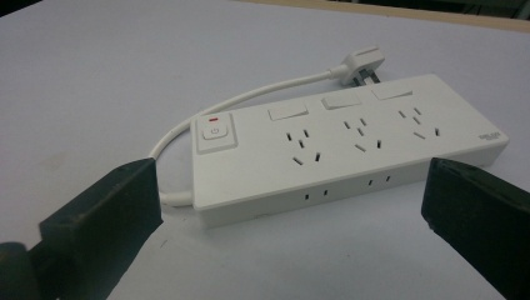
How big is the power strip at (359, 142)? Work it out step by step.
Physical size ≈ 20.9 cm
Opposite edges: (194, 174), (485, 118)
Size in pixels = √((485 - 194)² + (174 - 118)²) = 296 px
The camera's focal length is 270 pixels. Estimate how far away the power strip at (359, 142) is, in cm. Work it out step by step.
Depth = focal length × physical size / size in pixels = 270 × 20.9 / 296 = 19.1 cm
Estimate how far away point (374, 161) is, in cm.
17.6
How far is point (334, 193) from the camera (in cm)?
17.9
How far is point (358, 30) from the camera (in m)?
0.346
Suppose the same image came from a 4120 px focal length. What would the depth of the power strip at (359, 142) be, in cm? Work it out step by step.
Depth = focal length × physical size / size in pixels = 4120 × 20.9 / 296 = 290.9 cm
